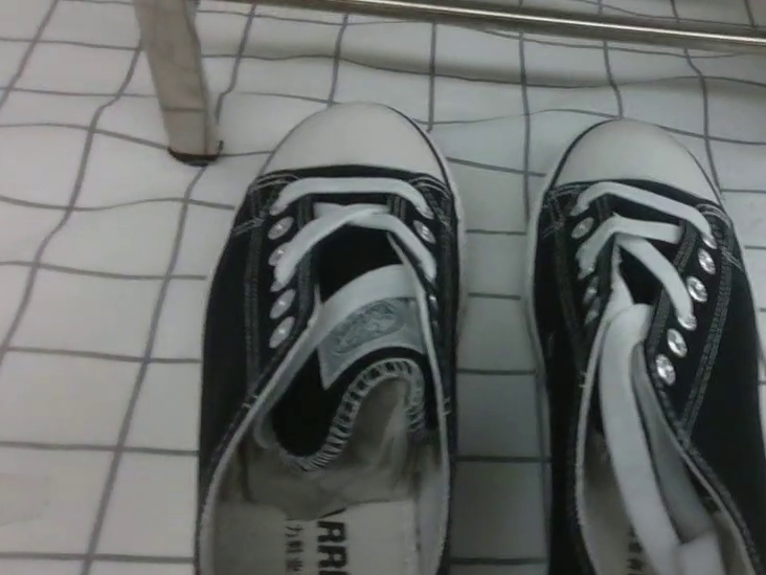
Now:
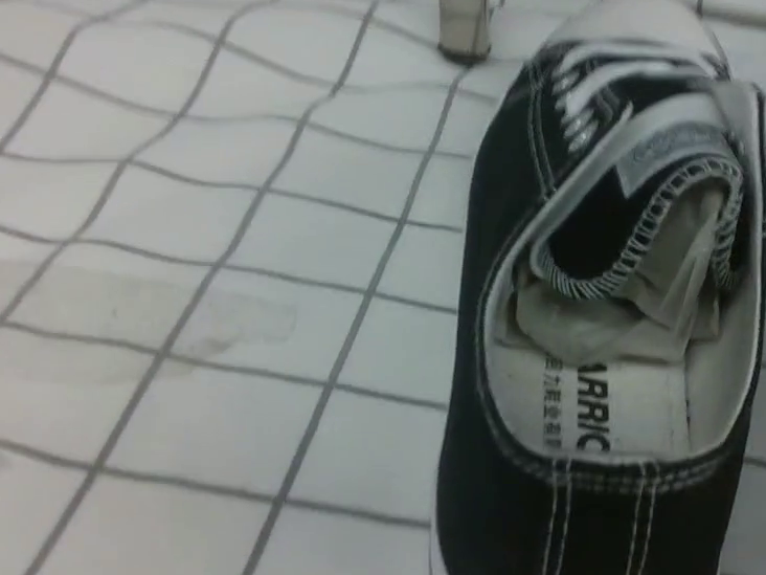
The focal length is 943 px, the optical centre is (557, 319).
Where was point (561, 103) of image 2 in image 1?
[273, 262]
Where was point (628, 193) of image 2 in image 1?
[326, 384]
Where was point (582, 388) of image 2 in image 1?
[321, 534]
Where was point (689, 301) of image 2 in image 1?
[398, 456]
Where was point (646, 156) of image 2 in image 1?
[340, 346]
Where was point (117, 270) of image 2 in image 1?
out of view
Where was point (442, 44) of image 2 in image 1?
[171, 148]
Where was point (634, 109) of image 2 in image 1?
[332, 291]
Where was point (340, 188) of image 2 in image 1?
[81, 334]
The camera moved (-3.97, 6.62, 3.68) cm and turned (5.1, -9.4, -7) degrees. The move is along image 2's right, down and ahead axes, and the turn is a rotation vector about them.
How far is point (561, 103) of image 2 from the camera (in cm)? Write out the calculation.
In image 1: (273, 262)
Lens distortion: small
Corrected for the turn = (273, 262) rotated by (-5.1, 9.4, 7) degrees = (439, 323)
Parallax in y = 323 - 103 = 220 px
Pixels from centre = 323 - 319 = 4 px
Depth = (focal length * move down - pixels from centre * move ahead) / parallax = (943 * 6.62 - 4 * 3.68) / 220 = (6242.66 - 14.72) / 220 = 6227.94 / 220 = 28.3 cm
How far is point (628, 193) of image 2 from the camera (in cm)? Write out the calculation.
In image 1: (326, 384)
Lens distortion: small
Corrected for the turn = (326, 384) rotated by (-5.1, 9.4, 7) degrees = (472, 447)
Parallax in y = 447 - 193 = 254 px
Pixels from centre = 447 - 319 = 128 px
Depth = (focal length * move down - pixels from centre * move ahead) / parallax = (943 * 6.62 - 128 * 3.68) / 254 = (6242.66 - 471.04) / 254 = 5771.62 / 254 = 22.7 cm
